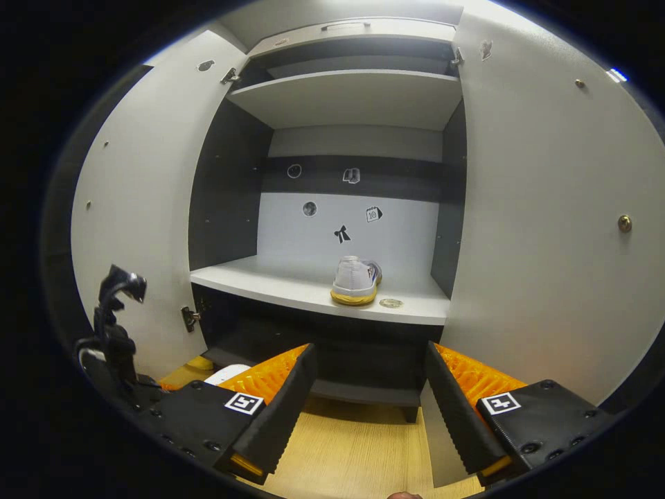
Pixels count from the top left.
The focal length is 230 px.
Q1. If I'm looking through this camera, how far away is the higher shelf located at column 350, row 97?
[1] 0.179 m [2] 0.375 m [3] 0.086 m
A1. 2

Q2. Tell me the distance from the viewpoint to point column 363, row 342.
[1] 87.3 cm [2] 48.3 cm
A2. 2

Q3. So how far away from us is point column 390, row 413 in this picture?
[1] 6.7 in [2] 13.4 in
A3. 2

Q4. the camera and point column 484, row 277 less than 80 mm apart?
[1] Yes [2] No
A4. 2

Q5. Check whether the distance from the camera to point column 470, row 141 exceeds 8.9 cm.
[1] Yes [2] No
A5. 1

